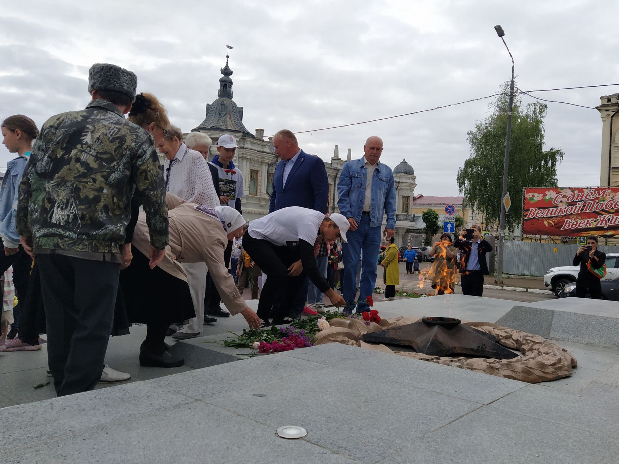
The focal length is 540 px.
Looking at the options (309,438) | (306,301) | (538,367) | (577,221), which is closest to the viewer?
(309,438)

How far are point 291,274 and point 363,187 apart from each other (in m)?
1.73

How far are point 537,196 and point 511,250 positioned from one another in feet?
9.53

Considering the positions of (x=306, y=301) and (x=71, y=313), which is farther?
(x=306, y=301)

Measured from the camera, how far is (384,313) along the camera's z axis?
606 cm

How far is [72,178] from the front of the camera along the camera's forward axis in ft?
9.07

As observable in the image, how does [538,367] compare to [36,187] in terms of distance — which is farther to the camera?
[538,367]

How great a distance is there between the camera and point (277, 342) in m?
3.81

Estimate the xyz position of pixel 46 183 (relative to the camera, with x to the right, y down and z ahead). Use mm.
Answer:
(-1340, -248, 2804)

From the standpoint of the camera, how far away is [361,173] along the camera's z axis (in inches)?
253

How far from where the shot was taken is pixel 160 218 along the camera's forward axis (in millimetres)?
3059

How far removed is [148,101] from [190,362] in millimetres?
1875

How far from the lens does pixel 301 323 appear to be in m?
4.65

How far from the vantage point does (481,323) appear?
517 centimetres

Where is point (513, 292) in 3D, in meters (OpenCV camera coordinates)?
(7.22, 2.12, 19.14)

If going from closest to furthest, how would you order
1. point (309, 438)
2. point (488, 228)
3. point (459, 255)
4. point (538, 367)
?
point (309, 438) < point (538, 367) < point (459, 255) < point (488, 228)

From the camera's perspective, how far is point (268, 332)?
13.6ft

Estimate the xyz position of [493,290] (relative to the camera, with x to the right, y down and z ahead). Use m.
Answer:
(6.55, 2.08, 19.27)

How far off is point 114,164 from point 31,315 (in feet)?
4.60

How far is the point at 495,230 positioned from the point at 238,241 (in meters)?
35.3

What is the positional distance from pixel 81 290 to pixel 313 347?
1394 mm

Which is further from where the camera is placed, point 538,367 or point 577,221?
point 577,221

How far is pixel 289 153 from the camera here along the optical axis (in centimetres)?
590
